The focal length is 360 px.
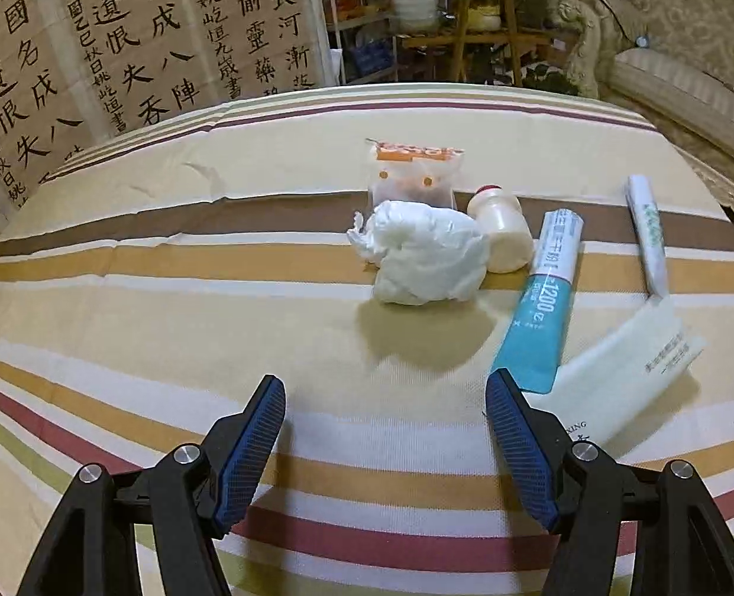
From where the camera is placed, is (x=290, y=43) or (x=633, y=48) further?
(x=633, y=48)

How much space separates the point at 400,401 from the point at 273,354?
5.3cm

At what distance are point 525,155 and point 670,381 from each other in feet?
0.526

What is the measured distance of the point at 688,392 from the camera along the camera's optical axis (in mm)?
99

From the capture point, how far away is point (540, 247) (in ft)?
0.487

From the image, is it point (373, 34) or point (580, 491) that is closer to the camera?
point (580, 491)

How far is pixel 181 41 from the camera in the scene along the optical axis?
23.17 inches

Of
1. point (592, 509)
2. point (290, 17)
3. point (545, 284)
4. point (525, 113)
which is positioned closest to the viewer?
point (592, 509)

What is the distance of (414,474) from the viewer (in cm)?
10.6

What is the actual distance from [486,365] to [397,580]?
81 millimetres

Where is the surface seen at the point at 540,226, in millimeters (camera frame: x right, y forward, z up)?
(86, 163, 35)

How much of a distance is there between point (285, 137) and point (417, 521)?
25.5 cm

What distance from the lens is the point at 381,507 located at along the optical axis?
0.330 feet

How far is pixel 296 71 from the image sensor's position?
83.2 cm

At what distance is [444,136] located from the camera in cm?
22.4

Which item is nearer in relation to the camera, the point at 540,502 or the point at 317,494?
the point at 540,502

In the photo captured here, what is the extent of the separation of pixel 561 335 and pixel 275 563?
0.425 feet

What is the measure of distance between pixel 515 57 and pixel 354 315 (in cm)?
123.9

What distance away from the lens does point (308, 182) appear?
0.207 meters

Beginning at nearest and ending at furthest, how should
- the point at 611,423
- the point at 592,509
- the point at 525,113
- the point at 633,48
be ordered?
the point at 592,509
the point at 611,423
the point at 525,113
the point at 633,48

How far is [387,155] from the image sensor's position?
0.170 metres

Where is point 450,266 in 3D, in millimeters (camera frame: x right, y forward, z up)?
(28, 121, 11)

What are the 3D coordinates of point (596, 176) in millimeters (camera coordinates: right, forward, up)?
(142, 183, 75)
